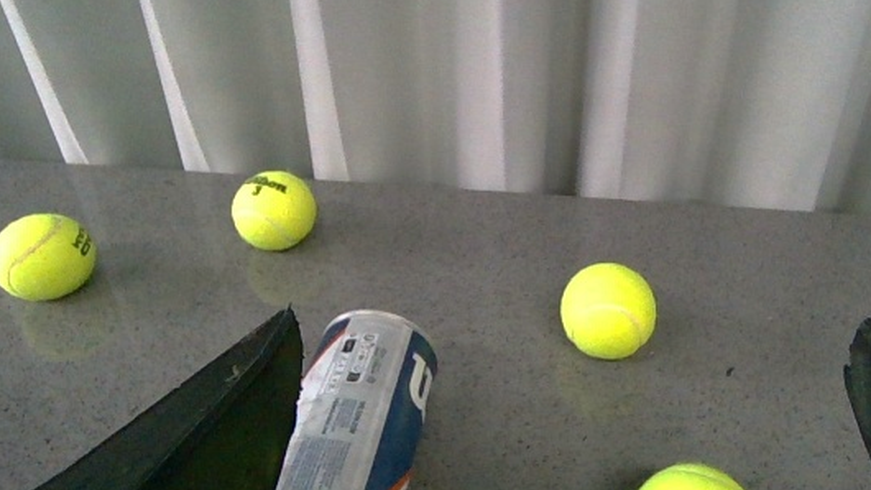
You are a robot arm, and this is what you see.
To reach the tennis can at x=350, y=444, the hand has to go left.
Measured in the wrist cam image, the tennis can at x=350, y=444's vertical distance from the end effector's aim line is 0.202 m down.
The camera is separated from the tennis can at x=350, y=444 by 0.321 m.
